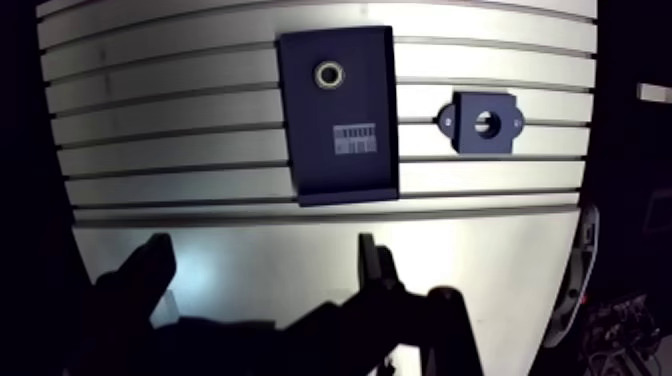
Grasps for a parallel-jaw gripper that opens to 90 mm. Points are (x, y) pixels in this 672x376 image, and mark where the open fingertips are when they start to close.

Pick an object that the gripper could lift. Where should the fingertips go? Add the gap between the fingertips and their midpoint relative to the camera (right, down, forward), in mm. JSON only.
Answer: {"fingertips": [[449, 92], [514, 91]], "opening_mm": 89, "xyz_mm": [187, -132, 436]}

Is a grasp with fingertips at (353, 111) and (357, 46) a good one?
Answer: No

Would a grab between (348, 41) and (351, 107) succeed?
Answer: No

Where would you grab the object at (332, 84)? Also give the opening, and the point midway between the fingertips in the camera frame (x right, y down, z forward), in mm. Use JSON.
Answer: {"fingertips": [[306, 71], [353, 79]], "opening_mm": 55, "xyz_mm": [-2, -142, 430]}

